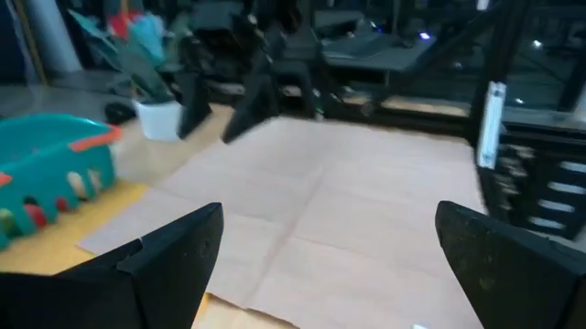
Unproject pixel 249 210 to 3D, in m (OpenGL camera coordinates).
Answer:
(-0.064, -0.059, -0.408)

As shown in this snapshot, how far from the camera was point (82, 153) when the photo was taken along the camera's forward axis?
0.389 m

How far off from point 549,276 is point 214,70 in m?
0.351

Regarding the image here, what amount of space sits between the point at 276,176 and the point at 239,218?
11.4 cm

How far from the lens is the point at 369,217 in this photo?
39.9cm

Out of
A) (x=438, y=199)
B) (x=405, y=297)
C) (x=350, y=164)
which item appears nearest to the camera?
(x=405, y=297)

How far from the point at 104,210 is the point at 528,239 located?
0.462 meters

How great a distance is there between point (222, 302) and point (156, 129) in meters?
0.403

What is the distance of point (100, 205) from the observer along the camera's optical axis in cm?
41.3

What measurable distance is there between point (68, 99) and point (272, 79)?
3.939m

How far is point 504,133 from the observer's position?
0.537 metres

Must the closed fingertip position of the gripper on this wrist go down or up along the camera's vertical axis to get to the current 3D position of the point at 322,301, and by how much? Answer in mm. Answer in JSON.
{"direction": "down", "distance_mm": 112}

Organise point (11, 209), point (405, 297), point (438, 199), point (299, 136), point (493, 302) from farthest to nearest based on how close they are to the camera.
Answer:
point (299, 136)
point (438, 199)
point (11, 209)
point (405, 297)
point (493, 302)

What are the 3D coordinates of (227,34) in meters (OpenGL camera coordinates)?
(-0.073, 0.142, -0.315)

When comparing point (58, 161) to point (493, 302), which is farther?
point (58, 161)

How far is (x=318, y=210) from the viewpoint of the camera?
41.1 centimetres

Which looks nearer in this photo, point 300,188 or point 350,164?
point 300,188

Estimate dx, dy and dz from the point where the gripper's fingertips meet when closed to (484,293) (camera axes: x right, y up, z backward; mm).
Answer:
(39, -14, 33)

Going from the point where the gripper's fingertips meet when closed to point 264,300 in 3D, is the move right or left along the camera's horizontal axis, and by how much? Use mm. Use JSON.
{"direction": "left", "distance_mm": 41}

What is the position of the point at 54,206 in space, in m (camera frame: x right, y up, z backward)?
(-0.312, -0.051, -0.379)

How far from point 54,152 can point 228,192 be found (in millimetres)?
218

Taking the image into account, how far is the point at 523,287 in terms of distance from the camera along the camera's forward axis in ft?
0.210

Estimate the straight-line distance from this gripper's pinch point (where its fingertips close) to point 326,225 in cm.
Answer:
28.2

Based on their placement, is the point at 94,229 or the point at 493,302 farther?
the point at 94,229

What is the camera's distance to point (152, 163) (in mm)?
519

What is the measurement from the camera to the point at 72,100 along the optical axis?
3.221 m

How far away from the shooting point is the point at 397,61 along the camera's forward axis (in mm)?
924
